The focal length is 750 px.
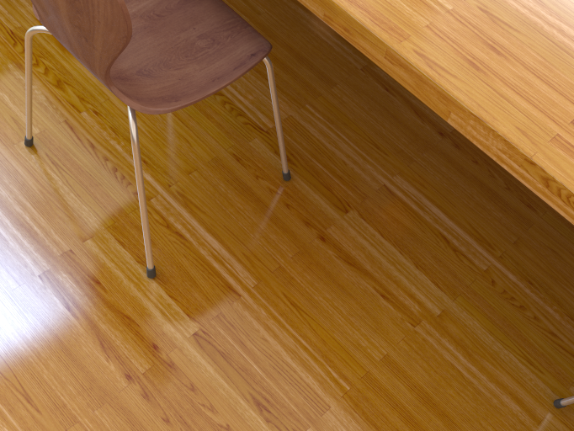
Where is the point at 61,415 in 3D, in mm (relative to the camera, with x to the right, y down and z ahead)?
(-384, 342, 1309)

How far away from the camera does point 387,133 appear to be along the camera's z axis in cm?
171

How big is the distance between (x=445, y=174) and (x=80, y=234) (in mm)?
793

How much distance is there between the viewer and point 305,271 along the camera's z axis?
1501mm

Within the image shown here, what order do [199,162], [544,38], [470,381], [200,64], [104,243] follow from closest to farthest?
[544,38] < [200,64] < [470,381] < [104,243] < [199,162]

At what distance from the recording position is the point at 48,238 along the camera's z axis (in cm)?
149

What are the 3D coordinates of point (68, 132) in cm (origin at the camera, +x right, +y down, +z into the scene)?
(-47, -18, 163)

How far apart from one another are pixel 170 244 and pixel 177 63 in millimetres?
396

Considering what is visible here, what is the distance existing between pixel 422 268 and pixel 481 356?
21 centimetres

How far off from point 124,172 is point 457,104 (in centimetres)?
84

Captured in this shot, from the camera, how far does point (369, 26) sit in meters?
1.03

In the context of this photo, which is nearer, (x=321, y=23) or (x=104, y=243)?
(x=104, y=243)

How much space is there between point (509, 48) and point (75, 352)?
0.91 metres

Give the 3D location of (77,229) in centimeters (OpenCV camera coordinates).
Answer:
(-41, 3, 151)

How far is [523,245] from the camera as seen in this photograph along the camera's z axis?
158 centimetres

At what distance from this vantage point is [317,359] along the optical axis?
1.40 m

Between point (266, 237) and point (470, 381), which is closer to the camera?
point (470, 381)

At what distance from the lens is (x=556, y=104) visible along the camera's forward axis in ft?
3.22

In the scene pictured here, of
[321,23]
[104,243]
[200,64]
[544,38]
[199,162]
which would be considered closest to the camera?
[544,38]

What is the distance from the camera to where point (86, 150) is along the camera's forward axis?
161 cm

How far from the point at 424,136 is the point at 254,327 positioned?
625 mm

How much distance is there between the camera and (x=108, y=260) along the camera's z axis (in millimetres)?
1476

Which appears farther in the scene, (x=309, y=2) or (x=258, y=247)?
(x=258, y=247)
